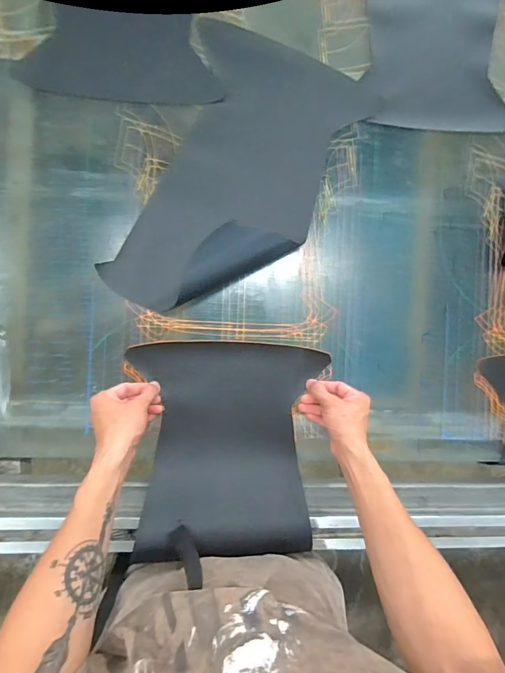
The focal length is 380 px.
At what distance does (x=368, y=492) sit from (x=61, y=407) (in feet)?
1.501

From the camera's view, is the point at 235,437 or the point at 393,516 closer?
the point at 393,516

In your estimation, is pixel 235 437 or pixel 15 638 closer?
pixel 15 638

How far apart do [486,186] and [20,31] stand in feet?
2.530

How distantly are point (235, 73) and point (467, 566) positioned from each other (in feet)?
6.061

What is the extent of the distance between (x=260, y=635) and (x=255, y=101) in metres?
0.678

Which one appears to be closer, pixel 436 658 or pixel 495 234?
pixel 436 658

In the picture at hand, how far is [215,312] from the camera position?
0.597 m

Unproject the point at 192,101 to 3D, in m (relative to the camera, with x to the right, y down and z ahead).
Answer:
(-0.094, -0.369, 0.599)

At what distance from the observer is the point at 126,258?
0.581 metres

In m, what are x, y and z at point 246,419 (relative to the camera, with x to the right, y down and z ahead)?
(-0.010, 0.131, 0.604)

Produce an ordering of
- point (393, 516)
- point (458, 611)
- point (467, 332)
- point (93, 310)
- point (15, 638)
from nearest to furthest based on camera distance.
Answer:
1. point (15, 638)
2. point (458, 611)
3. point (393, 516)
4. point (93, 310)
5. point (467, 332)

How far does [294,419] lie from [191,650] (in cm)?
34.4

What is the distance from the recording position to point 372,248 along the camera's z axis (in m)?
0.633

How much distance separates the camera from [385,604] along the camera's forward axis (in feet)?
1.344

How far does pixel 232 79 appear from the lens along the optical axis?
23.63 inches

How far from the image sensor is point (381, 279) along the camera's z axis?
0.637 metres

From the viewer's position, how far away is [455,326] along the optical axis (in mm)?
641

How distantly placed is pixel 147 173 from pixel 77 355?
0.299 meters

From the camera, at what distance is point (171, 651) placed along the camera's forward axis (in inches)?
12.96

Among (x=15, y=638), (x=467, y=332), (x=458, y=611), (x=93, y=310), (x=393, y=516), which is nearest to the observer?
(x=15, y=638)

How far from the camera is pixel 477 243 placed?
644 mm

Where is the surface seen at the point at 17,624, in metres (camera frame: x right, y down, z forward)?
(-0.210, 0.257, 0.340)
